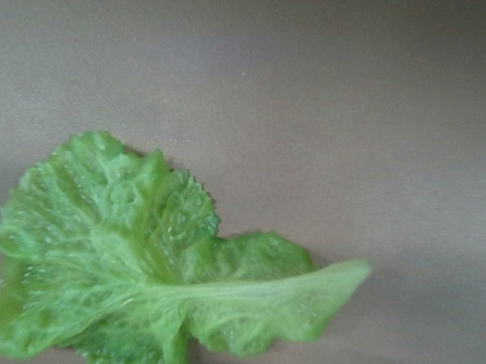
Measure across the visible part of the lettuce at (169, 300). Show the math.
Physical size ≈ 13.9 cm
Endpoints: (1, 210), (263, 350)
Size in pixels = √((263 − 1)² + (350 − 210)²) = 297 px
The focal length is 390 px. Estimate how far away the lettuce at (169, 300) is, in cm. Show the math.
Depth = focal length × physical size ÷ size in pixels = 390 × 13.9 ÷ 297 = 18.3 cm
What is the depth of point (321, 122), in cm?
18.7
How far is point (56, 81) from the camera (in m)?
0.189
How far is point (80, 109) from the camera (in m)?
0.190
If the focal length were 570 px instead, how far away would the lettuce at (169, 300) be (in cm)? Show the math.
Depth = focal length × physical size ÷ size in pixels = 570 × 13.9 ÷ 297 = 26.7 cm
